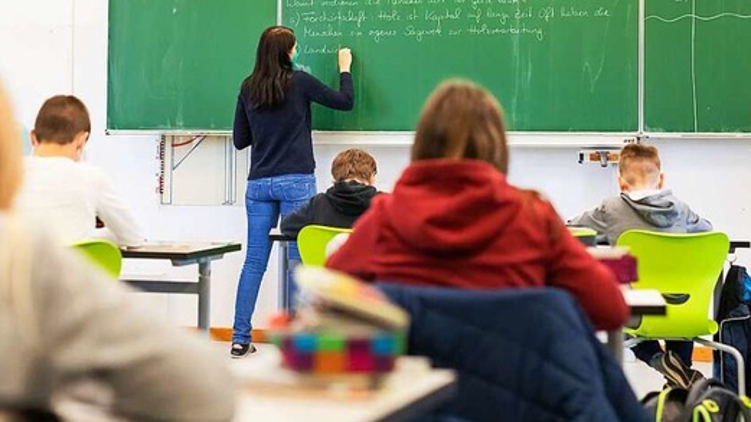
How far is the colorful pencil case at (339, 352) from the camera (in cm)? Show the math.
Edges: (280, 352), (402, 352)
True span ≈ 14.2 cm
Apparent span = 402 − 280 = 122 px
Focal length ≈ 1100 px
Depth = focal length × true span ÷ apparent span = 1100 × 14.2 ÷ 122 = 128.0 cm
